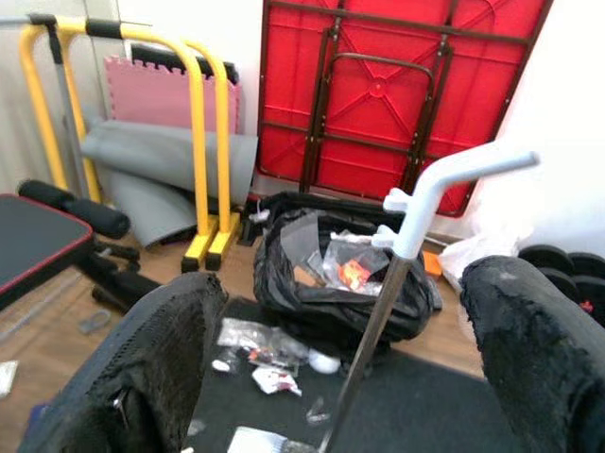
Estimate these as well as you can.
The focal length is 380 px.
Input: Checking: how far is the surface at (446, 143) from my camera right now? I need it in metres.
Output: Estimated at 1.341 metres.
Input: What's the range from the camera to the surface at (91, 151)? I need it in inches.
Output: 49.4 inches, roughly.
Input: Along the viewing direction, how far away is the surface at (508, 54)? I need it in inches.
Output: The camera is 45.9 inches from the surface at (508, 54).
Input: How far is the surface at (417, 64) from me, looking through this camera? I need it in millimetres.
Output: Around 1218 millimetres.
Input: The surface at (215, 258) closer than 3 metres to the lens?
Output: Yes.
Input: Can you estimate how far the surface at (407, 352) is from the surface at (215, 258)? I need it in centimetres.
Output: About 70.3 centimetres.
